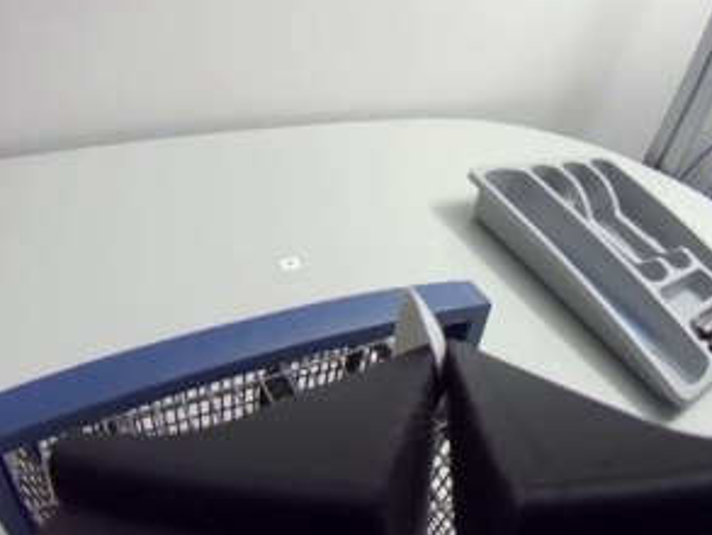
The spot at pixel <44, 30> appears at a camera distance of 51 cm.
As the crow flies, the spot at pixel <620, 49> to the spot at pixel <603, 373> is 82 cm.
The z-distance from the camera to the spot at pixel <620, 49> is 100 cm.
Ranking the spot at pixel <496, 37> and the spot at pixel <122, 183> by depth, the farther comes out as the spot at pixel <496, 37>.
The straight-line distance between the spot at pixel <44, 30> and the spot at pixel <496, 37> is 69 cm.
Depth comparison of the spot at pixel <603, 373> and the spot at pixel <256, 341>: the farther is the spot at pixel <603, 373>.
The camera is separated from the spot at pixel <30, 334> by 40 cm.
Taking depth into account, the spot at pixel <256, 341> and the spot at pixel <30, 334> are 34 cm apart.
